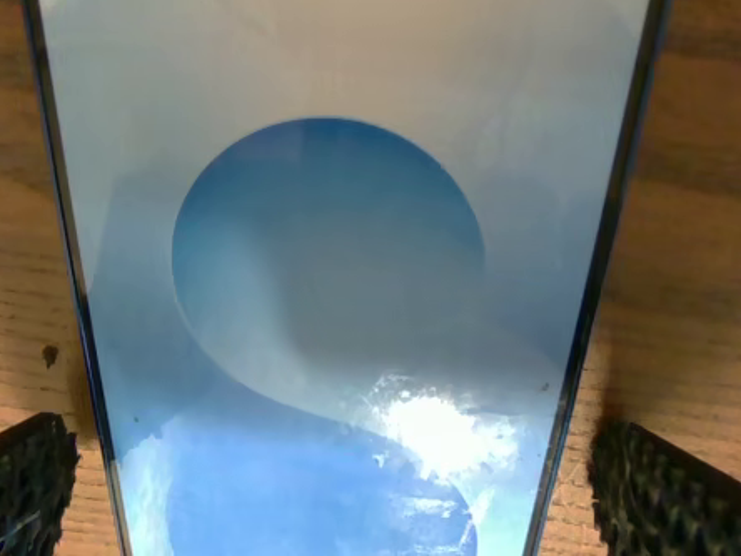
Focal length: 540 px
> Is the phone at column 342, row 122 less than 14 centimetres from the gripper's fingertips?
Yep
